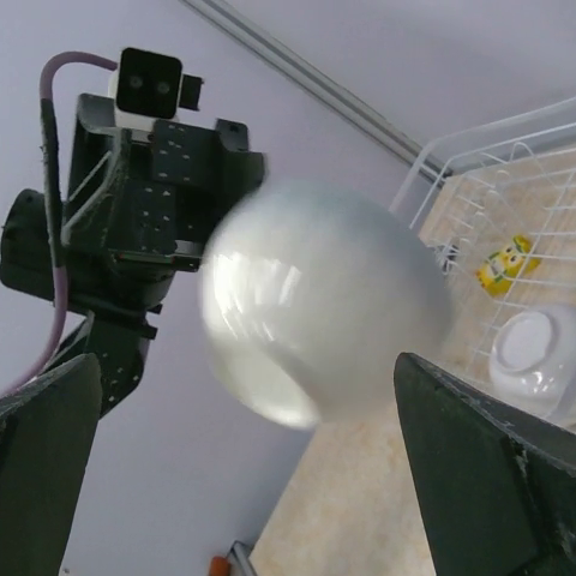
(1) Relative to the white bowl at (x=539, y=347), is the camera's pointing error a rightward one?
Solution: no
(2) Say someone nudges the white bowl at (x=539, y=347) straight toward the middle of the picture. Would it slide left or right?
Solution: left
